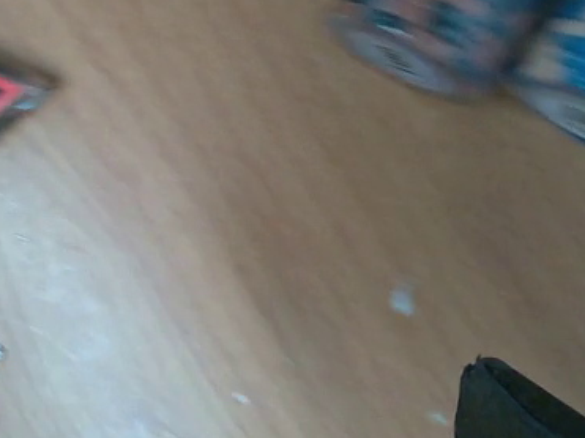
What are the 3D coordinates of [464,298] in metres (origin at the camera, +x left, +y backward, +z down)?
(-0.043, -0.165, 0.020)

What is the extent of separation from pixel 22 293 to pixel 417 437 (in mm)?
112

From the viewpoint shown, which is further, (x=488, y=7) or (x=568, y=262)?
(x=568, y=262)

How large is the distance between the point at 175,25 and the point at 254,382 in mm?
97

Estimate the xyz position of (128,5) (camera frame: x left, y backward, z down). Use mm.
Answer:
(44, -157, -57)

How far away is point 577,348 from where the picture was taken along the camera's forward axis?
16.6cm

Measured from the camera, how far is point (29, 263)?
16.4 centimetres

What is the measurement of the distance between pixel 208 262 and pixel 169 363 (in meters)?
0.030

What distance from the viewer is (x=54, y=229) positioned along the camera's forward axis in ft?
0.536

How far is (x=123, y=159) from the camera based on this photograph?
0.161m

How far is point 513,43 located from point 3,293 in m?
0.142

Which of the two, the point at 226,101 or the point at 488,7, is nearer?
the point at 488,7

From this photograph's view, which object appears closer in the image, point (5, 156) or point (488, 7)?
point (488, 7)

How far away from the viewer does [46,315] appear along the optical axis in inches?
6.53

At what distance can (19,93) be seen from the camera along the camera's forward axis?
15.3cm

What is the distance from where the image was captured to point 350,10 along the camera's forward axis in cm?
12.6

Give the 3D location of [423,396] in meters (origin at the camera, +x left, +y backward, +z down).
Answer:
(-0.033, -0.168, 0.045)

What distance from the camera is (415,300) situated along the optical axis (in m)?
0.165

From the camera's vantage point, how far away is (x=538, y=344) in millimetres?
166

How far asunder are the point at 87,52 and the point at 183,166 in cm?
4.0

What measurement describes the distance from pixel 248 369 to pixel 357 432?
33 mm
